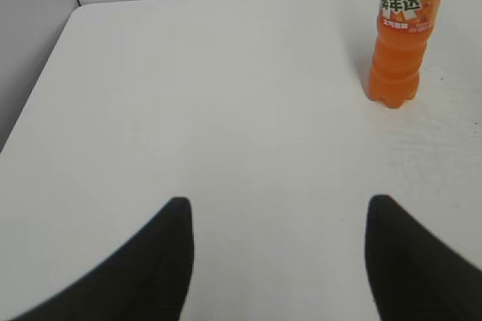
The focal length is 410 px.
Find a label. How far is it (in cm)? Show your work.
Pixel: (409, 8)
Edge pixels: (380, 3), (437, 9)
Apparent size = sqrt((437 - 380)^2 + (9 - 3)^2) = 57 px
Actual size: about 5.6 cm
Distance from the camera = focal length * actual size / apparent size = 410 * 5.6 / 57 = 40.3 cm
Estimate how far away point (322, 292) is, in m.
0.346
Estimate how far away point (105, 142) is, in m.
0.482
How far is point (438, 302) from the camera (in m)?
0.075
